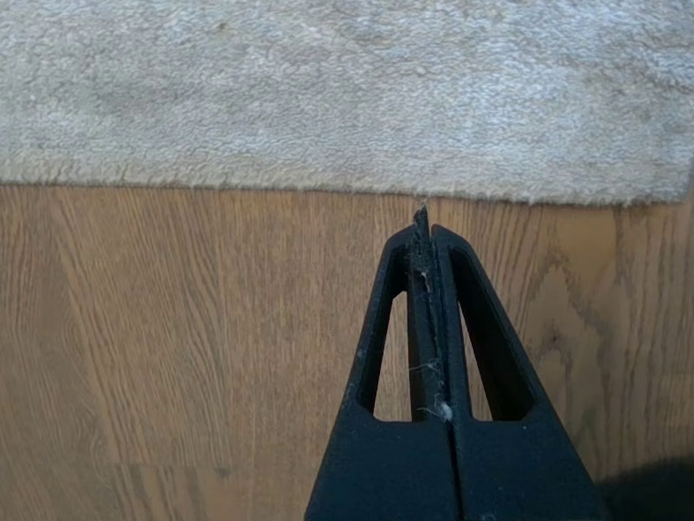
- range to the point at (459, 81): 38cm
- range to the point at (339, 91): 40cm
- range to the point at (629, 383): 48cm
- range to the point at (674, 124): 38cm
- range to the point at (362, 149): 41cm
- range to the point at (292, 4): 38cm
